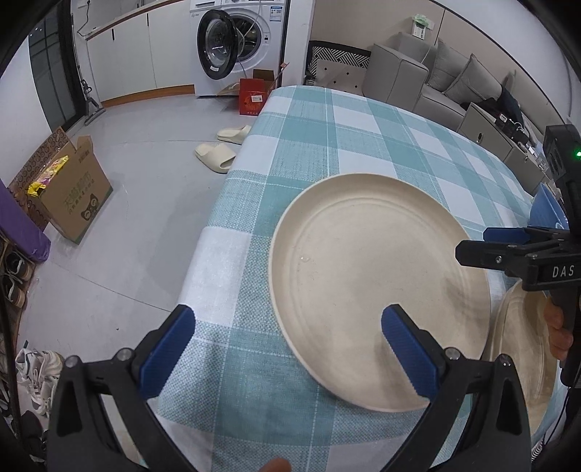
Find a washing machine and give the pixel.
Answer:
(236, 47)

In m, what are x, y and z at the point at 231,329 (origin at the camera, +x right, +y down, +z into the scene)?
(-0.037, 0.058, 0.136)

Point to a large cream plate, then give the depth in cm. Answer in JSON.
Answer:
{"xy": [378, 291], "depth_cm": 16.1}

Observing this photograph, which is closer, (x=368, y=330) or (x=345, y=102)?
(x=368, y=330)

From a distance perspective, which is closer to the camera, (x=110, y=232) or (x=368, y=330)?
(x=368, y=330)

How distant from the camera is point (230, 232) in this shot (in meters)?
0.176

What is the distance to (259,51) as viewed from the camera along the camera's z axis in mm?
1006

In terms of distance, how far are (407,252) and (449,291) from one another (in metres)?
0.055

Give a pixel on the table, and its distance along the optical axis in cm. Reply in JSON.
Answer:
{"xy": [327, 145], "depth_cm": 26.0}

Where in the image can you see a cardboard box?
(73,196)

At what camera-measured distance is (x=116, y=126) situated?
3.679 ft

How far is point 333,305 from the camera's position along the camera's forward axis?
0.500 feet

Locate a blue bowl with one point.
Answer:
[545,211]

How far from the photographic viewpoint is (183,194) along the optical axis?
2.609ft

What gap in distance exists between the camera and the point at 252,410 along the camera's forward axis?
108 millimetres

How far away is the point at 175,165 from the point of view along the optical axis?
885mm

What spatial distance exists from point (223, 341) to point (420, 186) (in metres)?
0.273

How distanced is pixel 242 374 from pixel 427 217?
0.213 metres

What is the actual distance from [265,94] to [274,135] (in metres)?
1.045

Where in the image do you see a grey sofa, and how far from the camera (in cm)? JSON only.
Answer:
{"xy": [438, 103], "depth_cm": 91.8}

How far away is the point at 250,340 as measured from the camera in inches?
5.25

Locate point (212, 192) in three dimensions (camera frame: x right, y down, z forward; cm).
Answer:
(-29.2, -18.9, 81.2)

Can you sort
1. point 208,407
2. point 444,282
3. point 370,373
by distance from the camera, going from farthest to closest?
point 444,282
point 370,373
point 208,407
